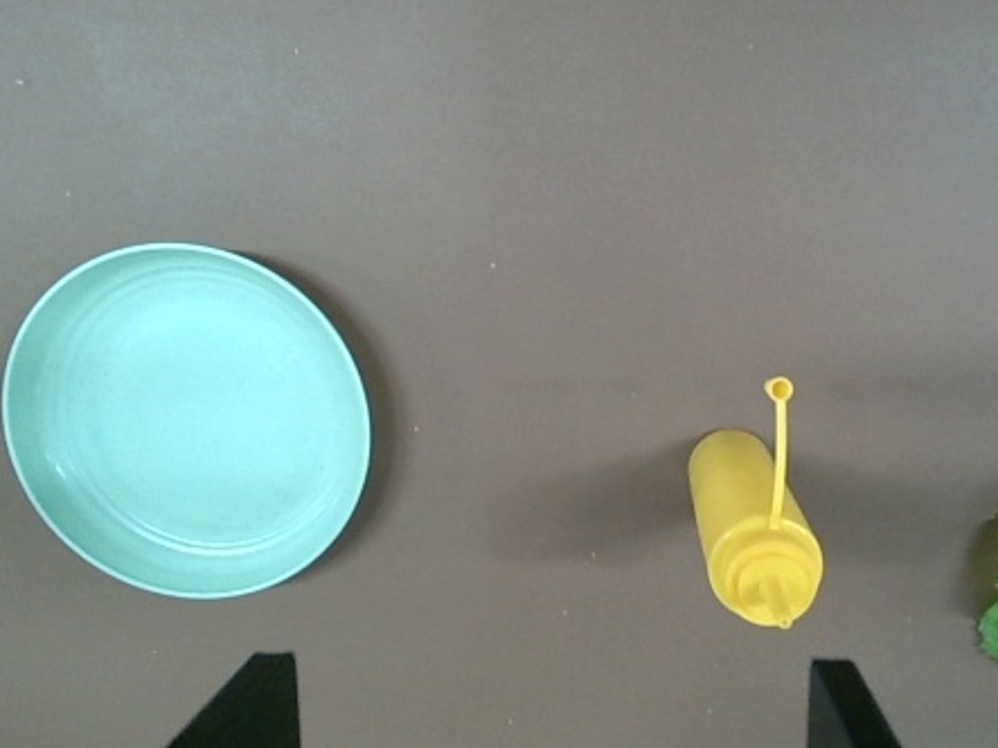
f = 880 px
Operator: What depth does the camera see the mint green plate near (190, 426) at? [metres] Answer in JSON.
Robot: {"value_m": 0.489}
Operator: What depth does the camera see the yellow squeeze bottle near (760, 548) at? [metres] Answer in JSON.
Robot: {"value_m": 0.351}
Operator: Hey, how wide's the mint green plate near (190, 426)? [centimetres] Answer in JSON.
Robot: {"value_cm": 19.8}
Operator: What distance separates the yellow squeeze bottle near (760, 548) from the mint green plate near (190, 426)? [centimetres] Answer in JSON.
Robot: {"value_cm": 33.1}
